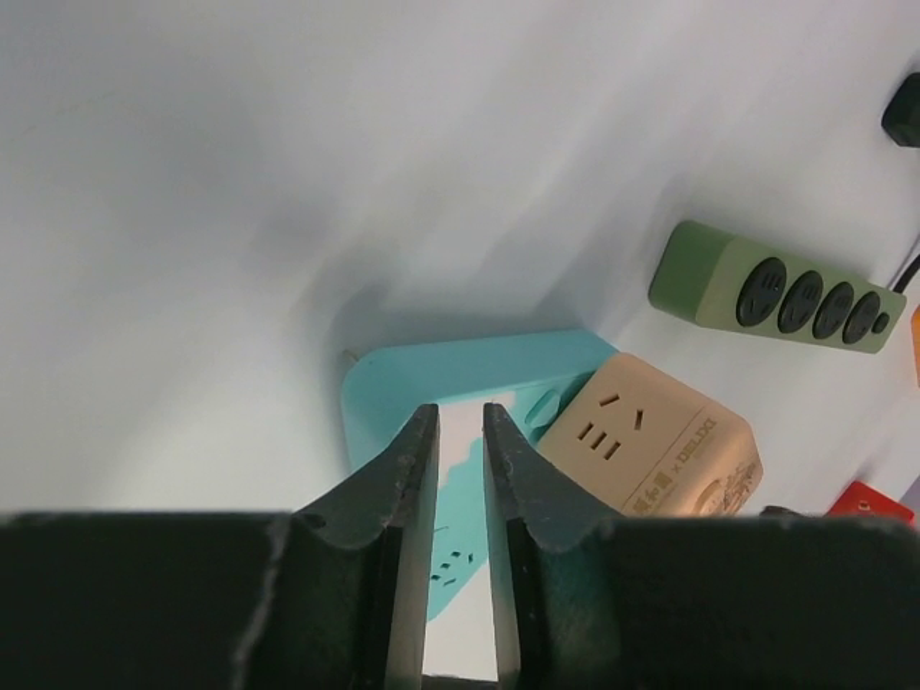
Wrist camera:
Query: Would cropping away the left half of the photo leave the beige cube plug adapter in it?
Result: yes
Query: To keep clear of the green power strip, which way should the gripper head, left or right, from the camera's view?
Result: left
Query: Would the beige cube plug adapter sit on the left once the photo is rotated through 180 degrees?
Result: yes
